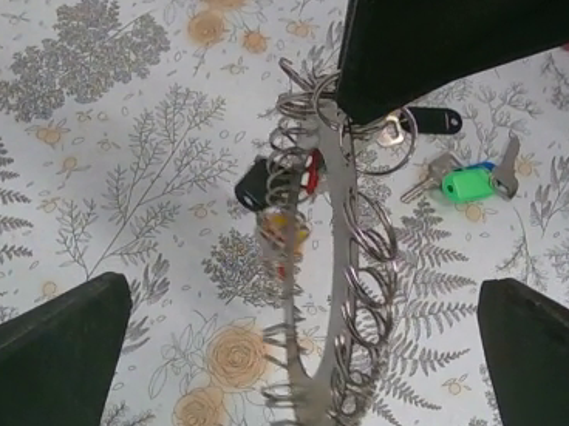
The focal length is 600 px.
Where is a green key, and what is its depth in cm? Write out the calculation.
Pixel: (469, 184)
Endpoints: (442, 189), (491, 182)
Span in the image = √((491 - 442)² + (189 - 182)²) = 49 px
Actual span ≈ 3.7 cm
Distance from the camera = focal length · actual span / span in the image = 600 · 3.7 / 49 = 45.3 cm
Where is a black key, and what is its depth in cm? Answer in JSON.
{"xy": [438, 121], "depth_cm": 45.3}
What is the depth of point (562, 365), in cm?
10.3
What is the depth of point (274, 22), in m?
0.472
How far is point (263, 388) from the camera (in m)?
0.373
